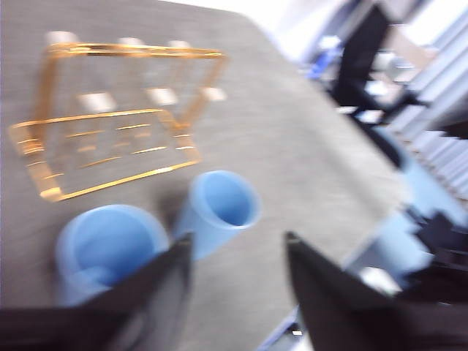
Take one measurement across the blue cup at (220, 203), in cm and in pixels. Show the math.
True span ≈ 12.7 cm
Edge pixels: (173, 236), (249, 184)
Span in pixels = sqrt((249 - 173)^2 + (236 - 184)^2) = 92 px
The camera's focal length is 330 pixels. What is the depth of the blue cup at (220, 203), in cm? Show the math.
Distance from the camera = focal length * true span / span in pixels = 330 * 12.7 / 92 = 45.6 cm
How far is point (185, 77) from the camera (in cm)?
69.7
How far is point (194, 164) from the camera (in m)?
0.556
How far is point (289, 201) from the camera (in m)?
0.618
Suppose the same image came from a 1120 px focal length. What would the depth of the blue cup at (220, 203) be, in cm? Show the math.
Distance from the camera = focal length * true span / span in pixels = 1120 * 12.7 / 92 = 154.6 cm
